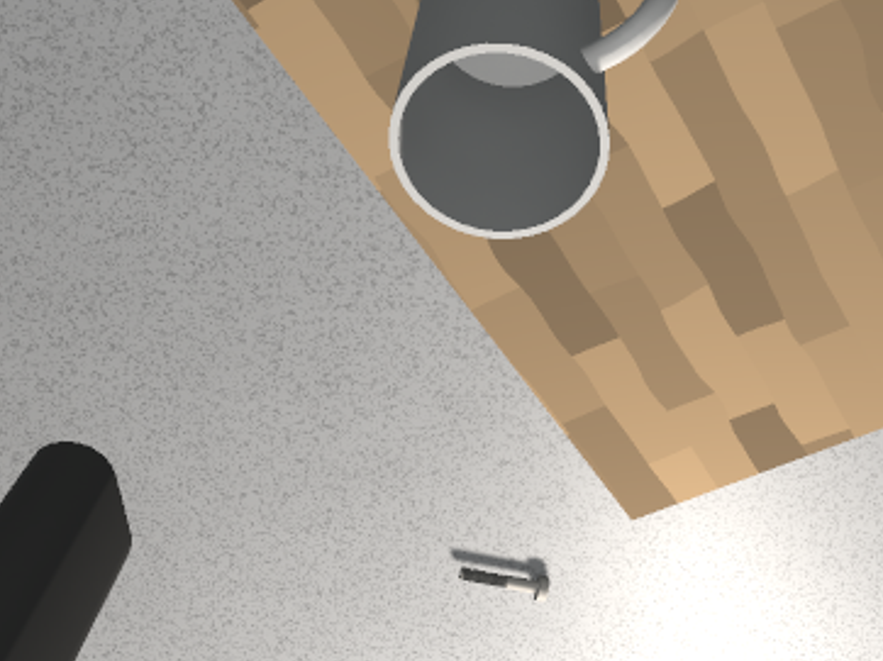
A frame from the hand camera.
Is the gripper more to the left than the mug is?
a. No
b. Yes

a

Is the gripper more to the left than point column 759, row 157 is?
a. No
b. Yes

b

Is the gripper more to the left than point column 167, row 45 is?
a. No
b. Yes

a

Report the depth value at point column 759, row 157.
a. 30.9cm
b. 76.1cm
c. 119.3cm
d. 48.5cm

d

